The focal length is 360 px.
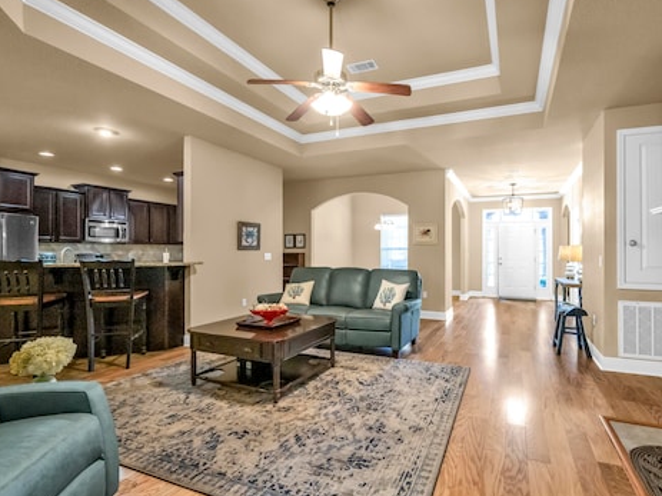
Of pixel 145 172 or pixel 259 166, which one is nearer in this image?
pixel 259 166

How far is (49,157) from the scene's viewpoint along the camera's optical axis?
6635 millimetres

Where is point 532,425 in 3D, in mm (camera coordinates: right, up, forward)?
(1380, -1209, 2283)

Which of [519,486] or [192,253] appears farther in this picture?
[192,253]

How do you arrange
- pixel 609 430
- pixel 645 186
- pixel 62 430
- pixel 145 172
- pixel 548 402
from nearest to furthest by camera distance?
pixel 62 430
pixel 609 430
pixel 548 402
pixel 645 186
pixel 145 172

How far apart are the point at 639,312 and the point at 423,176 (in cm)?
403

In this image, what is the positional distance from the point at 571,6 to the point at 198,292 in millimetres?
4735

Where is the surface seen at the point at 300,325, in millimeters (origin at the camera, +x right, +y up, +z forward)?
(-244, -704, 3338)

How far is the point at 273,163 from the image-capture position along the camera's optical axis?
20.4ft

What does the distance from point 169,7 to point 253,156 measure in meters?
2.80

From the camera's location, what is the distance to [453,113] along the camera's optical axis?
4.53 metres

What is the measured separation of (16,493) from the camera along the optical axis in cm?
126

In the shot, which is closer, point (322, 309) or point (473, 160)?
point (322, 309)

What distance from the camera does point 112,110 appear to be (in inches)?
167

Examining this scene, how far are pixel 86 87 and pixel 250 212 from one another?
101 inches

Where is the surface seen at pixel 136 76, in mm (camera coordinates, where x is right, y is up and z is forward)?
(-1669, 1502, 3520)

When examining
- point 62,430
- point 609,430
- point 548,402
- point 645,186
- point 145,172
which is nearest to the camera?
point 62,430

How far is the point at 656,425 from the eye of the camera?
2.17m

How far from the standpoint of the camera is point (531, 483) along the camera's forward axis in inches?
66.7

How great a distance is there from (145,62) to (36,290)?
2.47 metres

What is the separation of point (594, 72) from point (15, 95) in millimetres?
5317

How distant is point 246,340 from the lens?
113 inches

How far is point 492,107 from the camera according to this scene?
14.1 feet
